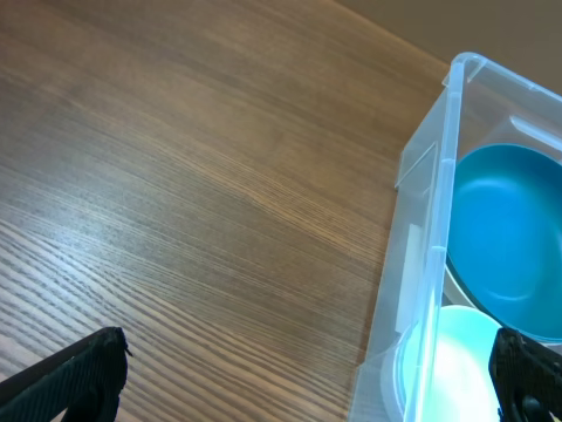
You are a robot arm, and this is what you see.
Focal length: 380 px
Give me the side offset to the blue bowl near (533, 251), measured from the fingertips. A rough figure will do. 25 cm to the right, approximately.
Approach-axis distance from fingertips to the blue bowl near (533, 251), please. A rough figure will do. It's 29 cm.
